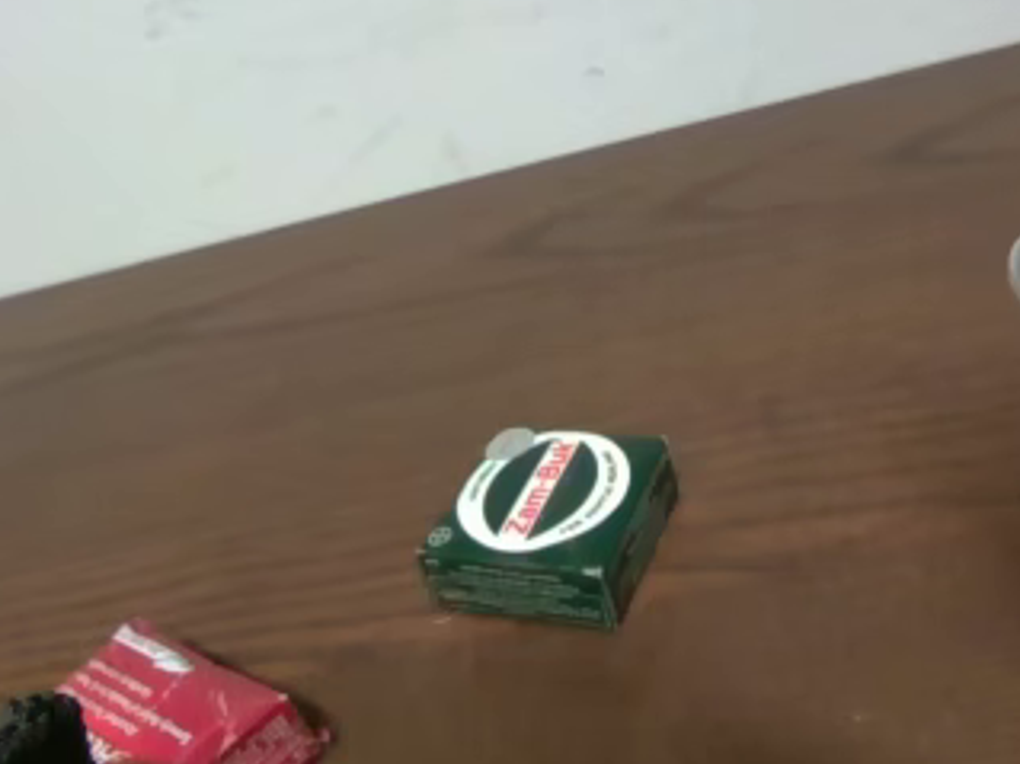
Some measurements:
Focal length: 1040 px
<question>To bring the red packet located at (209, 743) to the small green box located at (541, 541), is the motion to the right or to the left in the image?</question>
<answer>Right</answer>
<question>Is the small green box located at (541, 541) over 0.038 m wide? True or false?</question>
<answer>True</answer>
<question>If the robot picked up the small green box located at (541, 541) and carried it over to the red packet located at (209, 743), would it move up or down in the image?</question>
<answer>Down</answer>
